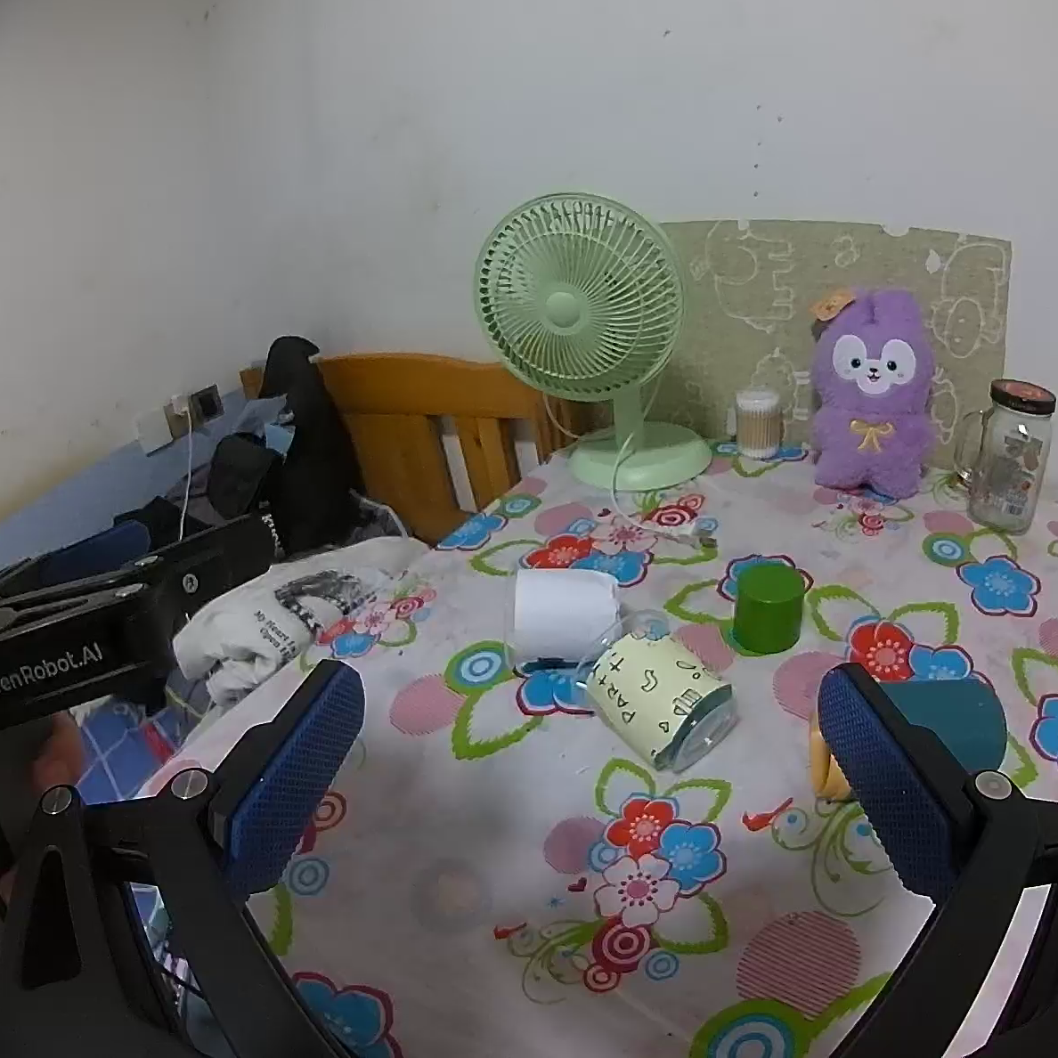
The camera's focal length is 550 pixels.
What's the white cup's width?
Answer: I'd put it at 0.070 m.
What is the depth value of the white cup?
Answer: The camera is 0.352 m from the white cup.
